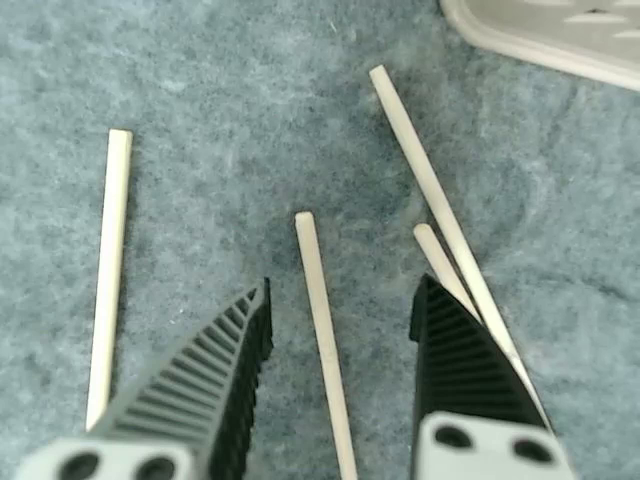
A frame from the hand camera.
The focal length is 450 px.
[request] What depth would a depth sensor at the camera report for the single chopstick at 107,271? Reply in plain English.
[reply] Its depth is about 4.9 inches.
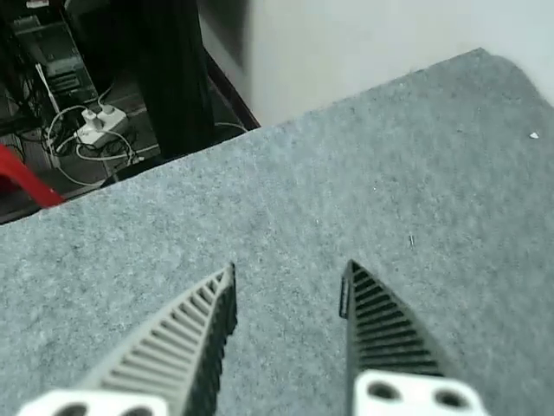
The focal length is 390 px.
[request] What depth would a depth sensor at the camera report for the point at 208,220? Reply in plain English.
[reply] Its depth is about 13.6 inches.
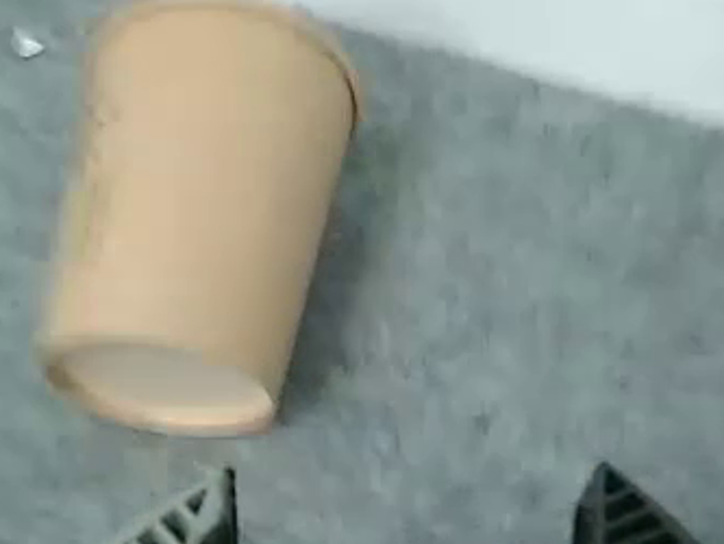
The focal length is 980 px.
[request] What depth would a depth sensor at the camera report for the point at 190,410? Reply in plain English.
[reply] Its depth is about 9.1 inches.
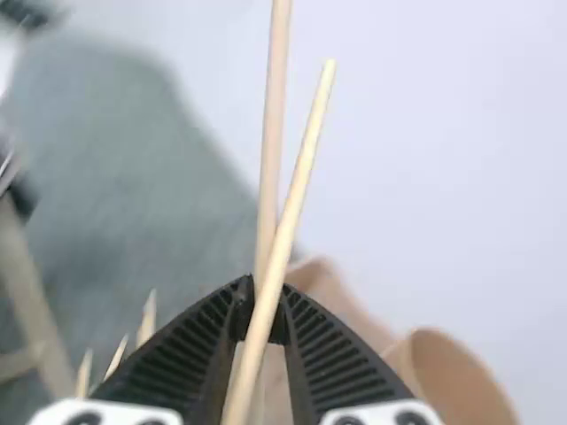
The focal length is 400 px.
[request] What depth would a depth sensor at the camera report for the point at 143,319? Reply in plain English.
[reply] Its depth is about 13.6 inches.
